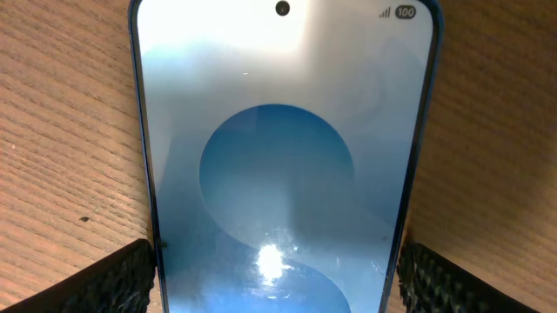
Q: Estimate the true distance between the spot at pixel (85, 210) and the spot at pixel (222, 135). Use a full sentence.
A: Measured in 3D, the distance from the spot at pixel (85, 210) to the spot at pixel (222, 135) is 5.7 centimeters.
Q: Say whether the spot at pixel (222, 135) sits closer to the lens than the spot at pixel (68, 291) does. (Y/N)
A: N
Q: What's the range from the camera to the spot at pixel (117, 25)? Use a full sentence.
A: From the viewpoint of this photo, the spot at pixel (117, 25) is 7.7 centimeters away.
